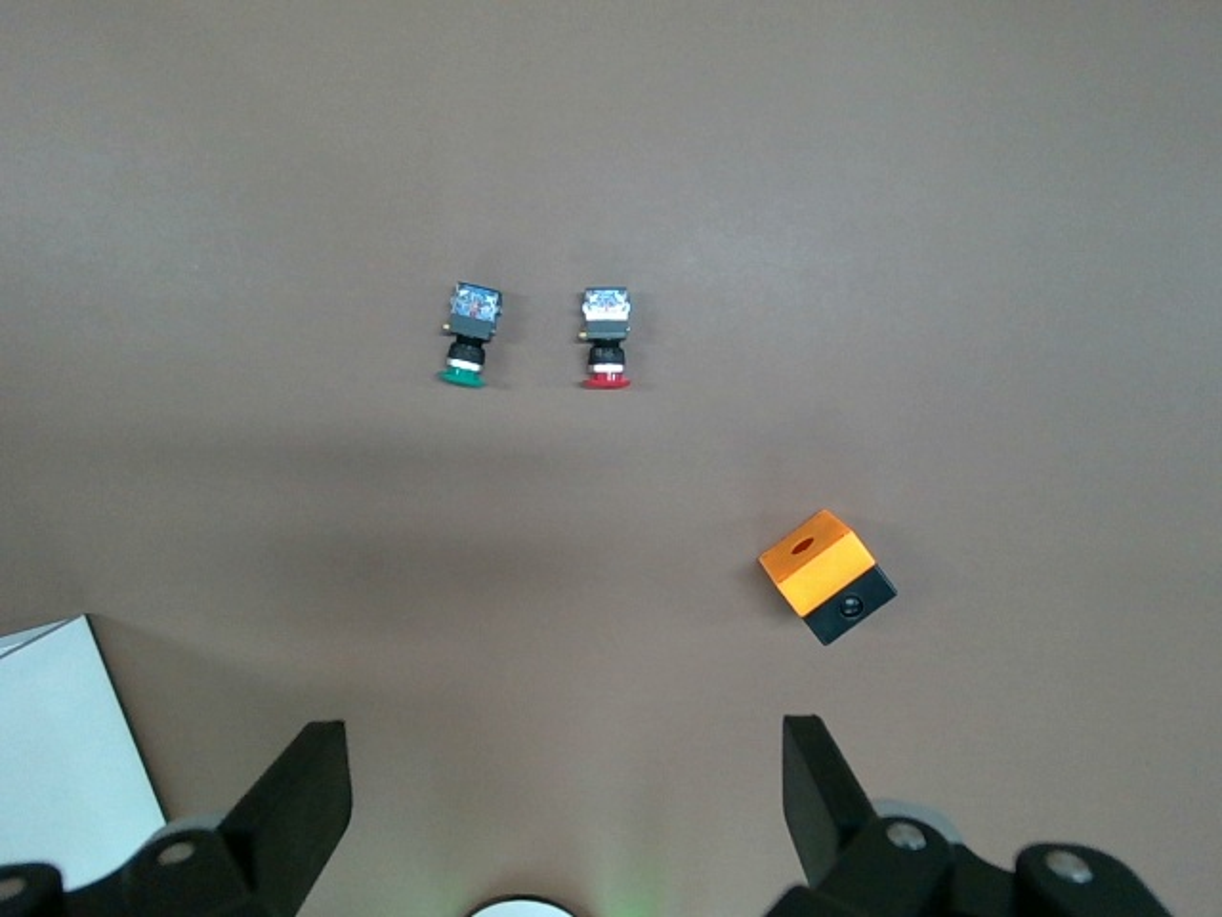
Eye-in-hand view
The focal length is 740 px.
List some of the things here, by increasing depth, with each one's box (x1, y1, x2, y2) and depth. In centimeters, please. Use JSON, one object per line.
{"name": "orange and black block", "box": [758, 510, 895, 644], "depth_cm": 56.5}
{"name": "white box", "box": [0, 617, 164, 890], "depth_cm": 58.2}

